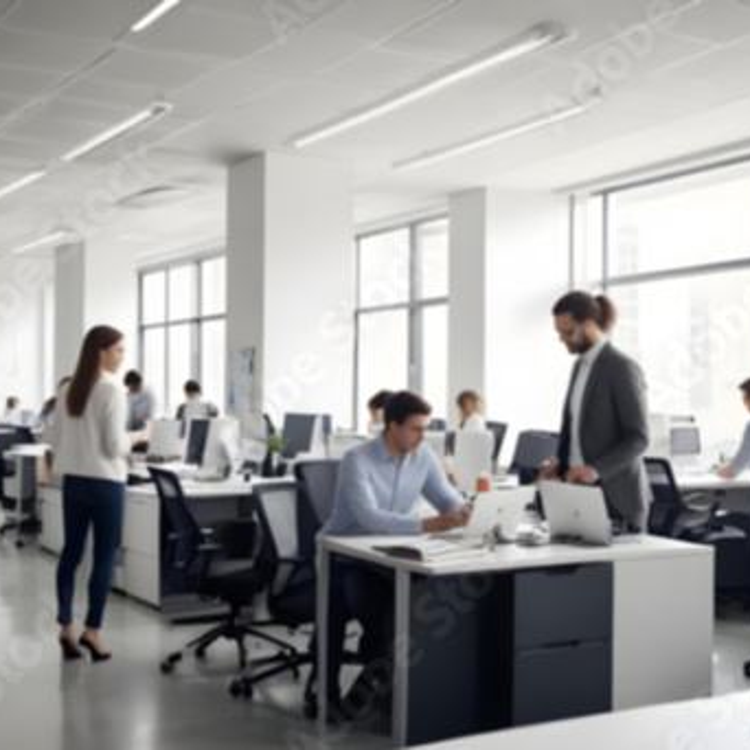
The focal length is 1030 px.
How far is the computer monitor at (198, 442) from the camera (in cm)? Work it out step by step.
Endpoints: (200, 418), (193, 464)
Actual size: about 33.2 cm
Apparent size = sqrt((200 - 193)^2 + (464 - 418)^2) = 47 px
Distance from the camera = focal length * actual size / apparent size = 1030 * 33.2 / 47 = 727.6 cm
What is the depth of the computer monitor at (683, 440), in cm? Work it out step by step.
Endpoints: (684, 423), (684, 457)
Actual size: about 26.9 cm
Apparent size = 457 - 423 = 34 px
Distance from the camera = focal length * actual size / apparent size = 1030 * 26.9 / 34 = 814.9 cm
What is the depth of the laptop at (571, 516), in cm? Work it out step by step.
Endpoints: (543, 512), (608, 512)
Actual size: about 25.2 cm
Apparent size = 608 - 543 = 65 px
Distance from the camera = focal length * actual size / apparent size = 1030 * 25.2 / 65 = 399.3 cm
